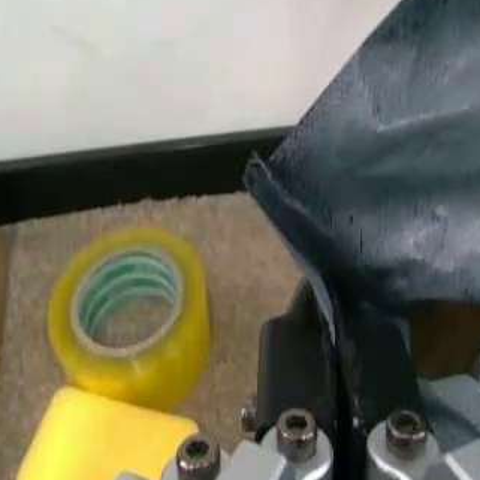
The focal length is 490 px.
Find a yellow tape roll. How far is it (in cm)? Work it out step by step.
Pixel: (133, 263)
Edges: (48, 319), (208, 319)
Size in pixels = 208 − 48 = 160 px
Real size ≈ 12.3 cm
Distance from the camera = focal length × real size / size in pixels = 490 × 12.3 / 160 = 37.7 cm
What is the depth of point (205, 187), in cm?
49.0
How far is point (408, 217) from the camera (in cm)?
11.9
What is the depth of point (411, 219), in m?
0.120
